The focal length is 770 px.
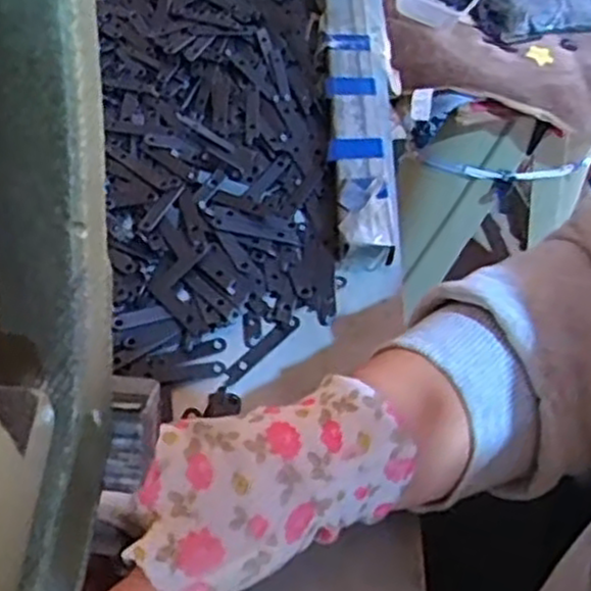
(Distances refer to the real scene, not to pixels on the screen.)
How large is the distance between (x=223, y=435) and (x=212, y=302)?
0.460ft

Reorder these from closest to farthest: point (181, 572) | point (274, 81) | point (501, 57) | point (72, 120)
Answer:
point (72, 120), point (181, 572), point (274, 81), point (501, 57)

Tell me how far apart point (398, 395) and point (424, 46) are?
78.7 cm

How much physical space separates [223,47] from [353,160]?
5.73 inches

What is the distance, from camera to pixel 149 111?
49.0cm

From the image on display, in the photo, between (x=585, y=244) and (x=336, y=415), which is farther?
(x=585, y=244)

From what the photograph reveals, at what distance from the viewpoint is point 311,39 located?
1.760ft

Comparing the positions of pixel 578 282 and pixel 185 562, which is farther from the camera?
pixel 578 282

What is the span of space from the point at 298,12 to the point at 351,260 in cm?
22.5

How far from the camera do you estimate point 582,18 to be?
1.04 m

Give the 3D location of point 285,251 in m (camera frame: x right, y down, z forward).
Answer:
(-0.006, -0.025, 0.441)

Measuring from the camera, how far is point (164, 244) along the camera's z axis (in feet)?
1.41

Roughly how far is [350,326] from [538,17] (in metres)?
0.79

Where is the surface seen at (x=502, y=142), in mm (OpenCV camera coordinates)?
(273, -203, 1036)

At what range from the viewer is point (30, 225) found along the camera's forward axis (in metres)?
0.14

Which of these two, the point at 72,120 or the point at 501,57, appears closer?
the point at 72,120

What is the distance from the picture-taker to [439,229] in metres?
1.16

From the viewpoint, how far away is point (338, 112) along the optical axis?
1.597ft

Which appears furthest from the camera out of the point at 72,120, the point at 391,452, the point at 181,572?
the point at 391,452

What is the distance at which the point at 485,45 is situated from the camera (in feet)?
3.30

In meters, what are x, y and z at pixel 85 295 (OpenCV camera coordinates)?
(-0.040, 0.000, 0.146)

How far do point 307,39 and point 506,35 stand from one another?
1.924 feet

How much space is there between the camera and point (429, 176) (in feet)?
3.58
